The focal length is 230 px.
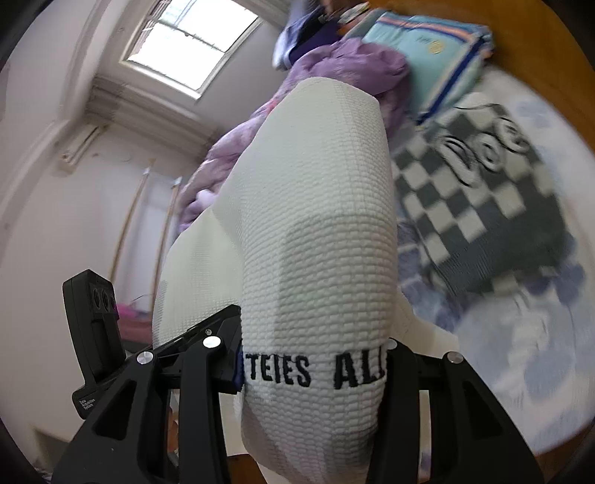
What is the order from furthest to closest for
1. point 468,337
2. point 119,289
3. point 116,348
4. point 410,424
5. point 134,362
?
point 119,289 → point 468,337 → point 116,348 → point 134,362 → point 410,424

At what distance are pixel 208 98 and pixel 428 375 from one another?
131.15 inches

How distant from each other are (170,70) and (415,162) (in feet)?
10.601

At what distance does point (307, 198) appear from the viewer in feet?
0.262

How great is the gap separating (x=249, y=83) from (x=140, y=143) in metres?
1.699

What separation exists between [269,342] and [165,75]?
11.139 ft

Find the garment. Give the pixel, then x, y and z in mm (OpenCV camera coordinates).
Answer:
(316, 223), at (6, -7, 74)

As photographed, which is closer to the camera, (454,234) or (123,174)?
(454,234)

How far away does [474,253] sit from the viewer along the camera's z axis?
29.3cm

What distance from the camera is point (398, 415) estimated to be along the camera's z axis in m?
0.045

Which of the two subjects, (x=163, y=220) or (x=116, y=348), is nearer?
(x=116, y=348)

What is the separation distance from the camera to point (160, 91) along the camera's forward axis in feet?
6.803

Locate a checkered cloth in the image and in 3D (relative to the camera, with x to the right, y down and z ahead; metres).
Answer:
[476, 186], at (0.290, -0.093, 0.278)

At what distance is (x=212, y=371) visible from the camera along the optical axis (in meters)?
0.067

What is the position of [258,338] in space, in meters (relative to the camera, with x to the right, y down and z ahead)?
(-0.013, 0.032, 0.073)

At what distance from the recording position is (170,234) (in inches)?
96.82

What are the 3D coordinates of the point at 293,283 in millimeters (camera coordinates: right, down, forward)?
(-1, 12, 72)

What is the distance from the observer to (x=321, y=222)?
7.4cm

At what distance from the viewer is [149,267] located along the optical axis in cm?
213.1
